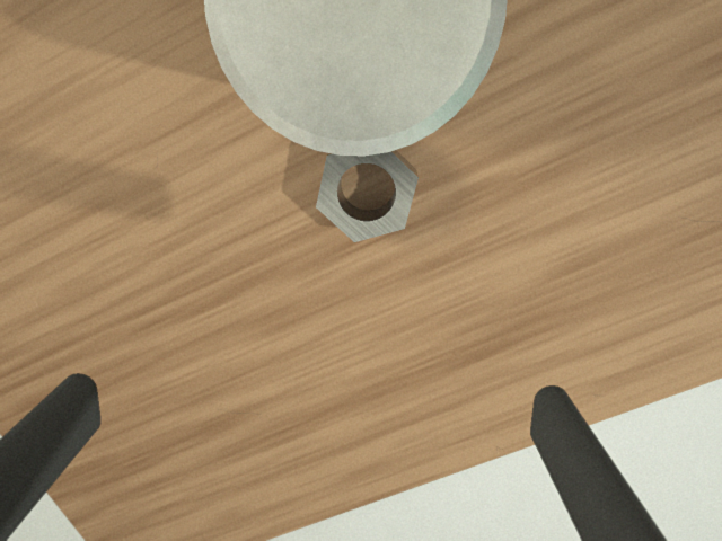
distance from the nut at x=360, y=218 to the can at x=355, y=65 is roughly 5 inches
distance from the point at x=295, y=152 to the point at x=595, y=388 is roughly 7 inches
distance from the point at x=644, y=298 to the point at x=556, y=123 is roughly 4 inches
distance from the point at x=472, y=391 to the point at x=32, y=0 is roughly 10 inches
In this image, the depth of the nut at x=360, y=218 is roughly 10 inches.
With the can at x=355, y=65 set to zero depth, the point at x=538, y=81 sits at 4 inches.
